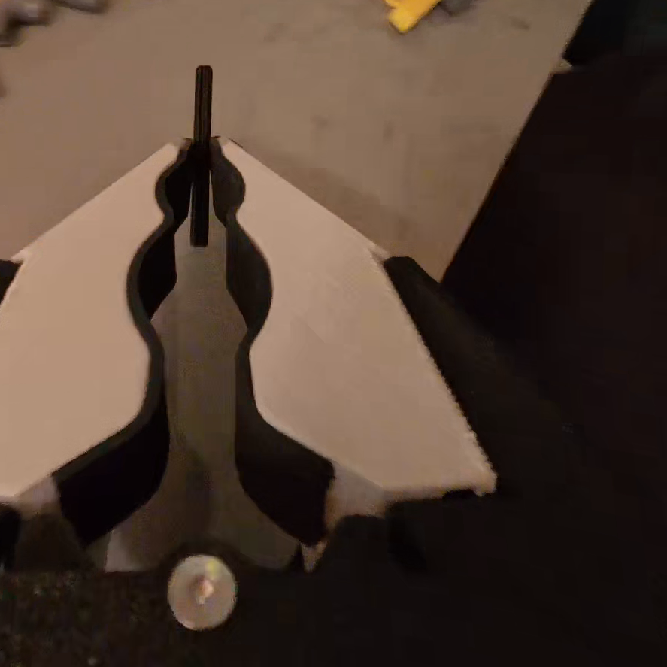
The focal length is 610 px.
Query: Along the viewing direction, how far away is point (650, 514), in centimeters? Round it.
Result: 19
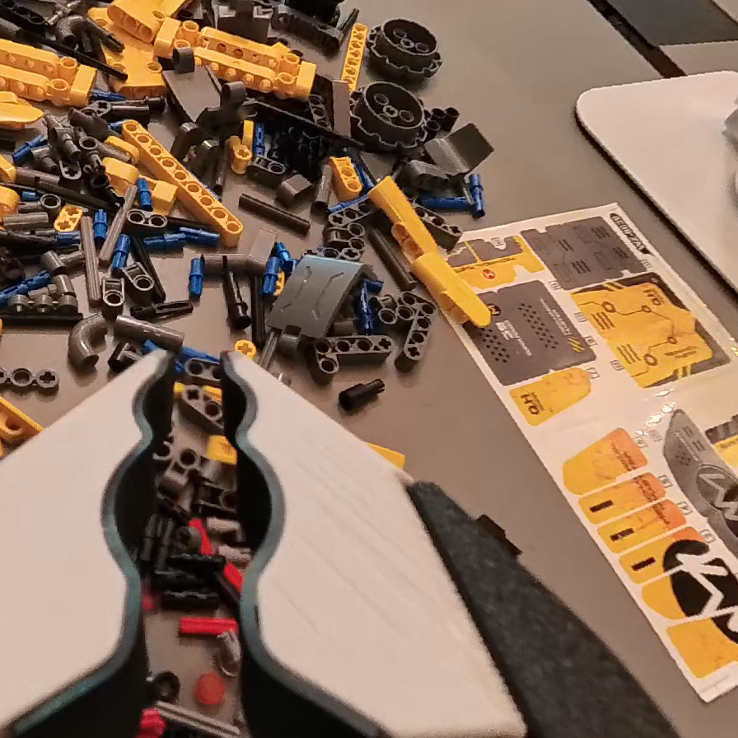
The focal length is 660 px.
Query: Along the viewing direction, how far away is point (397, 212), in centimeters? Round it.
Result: 29
